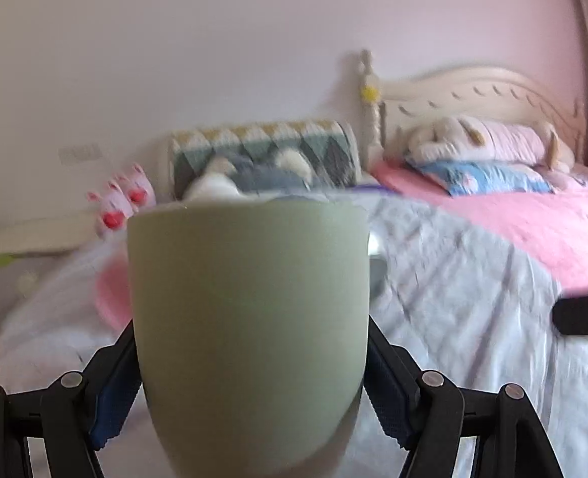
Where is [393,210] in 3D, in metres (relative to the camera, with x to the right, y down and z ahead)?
(0.140, -0.039, 0.420)

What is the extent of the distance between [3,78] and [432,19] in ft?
7.121

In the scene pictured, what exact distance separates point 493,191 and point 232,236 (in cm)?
121.2

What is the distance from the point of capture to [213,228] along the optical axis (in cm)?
6.4

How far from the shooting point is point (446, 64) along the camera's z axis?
3.873 feet

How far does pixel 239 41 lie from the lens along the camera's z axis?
1066 mm

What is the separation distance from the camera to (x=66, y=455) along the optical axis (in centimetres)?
3.9

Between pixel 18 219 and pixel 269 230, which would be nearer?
pixel 269 230

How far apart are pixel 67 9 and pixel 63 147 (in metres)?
0.709

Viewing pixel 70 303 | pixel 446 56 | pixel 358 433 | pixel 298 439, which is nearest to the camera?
pixel 298 439

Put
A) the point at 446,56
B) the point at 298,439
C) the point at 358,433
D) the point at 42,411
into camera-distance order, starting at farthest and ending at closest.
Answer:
the point at 446,56
the point at 358,433
the point at 298,439
the point at 42,411

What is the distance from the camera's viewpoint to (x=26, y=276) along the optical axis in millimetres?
764

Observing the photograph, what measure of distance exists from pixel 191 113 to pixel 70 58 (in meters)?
0.684

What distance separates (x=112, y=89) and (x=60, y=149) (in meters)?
0.405

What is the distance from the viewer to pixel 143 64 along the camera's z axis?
3.443 feet

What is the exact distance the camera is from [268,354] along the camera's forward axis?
2.64 inches

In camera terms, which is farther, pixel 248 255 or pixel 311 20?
pixel 311 20

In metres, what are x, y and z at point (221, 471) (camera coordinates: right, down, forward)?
(-0.019, 0.071, 0.073)

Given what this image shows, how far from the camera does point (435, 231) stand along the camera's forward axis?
356 mm

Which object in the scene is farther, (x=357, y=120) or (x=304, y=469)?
(x=357, y=120)

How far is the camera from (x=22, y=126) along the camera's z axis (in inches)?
40.85

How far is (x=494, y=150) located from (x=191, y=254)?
1.381 metres

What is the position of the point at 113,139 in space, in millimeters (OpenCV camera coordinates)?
(-789, -448, 1157)
